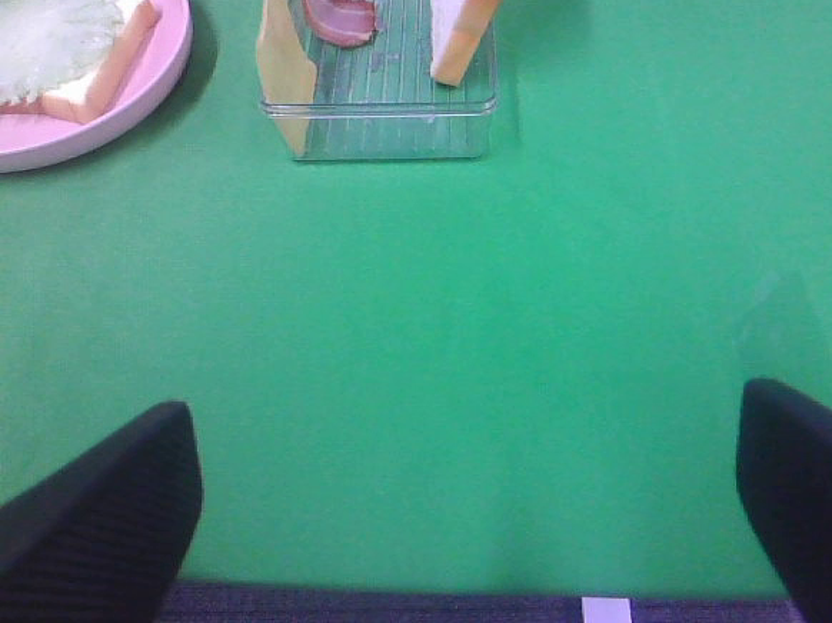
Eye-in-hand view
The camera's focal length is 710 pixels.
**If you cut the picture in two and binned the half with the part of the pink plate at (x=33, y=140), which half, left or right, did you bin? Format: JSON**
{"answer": "left"}

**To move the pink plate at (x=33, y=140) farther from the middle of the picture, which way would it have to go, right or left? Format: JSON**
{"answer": "left"}

